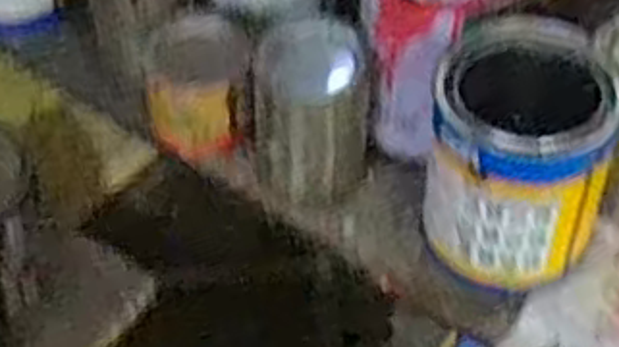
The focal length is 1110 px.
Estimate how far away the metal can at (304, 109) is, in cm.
70.7
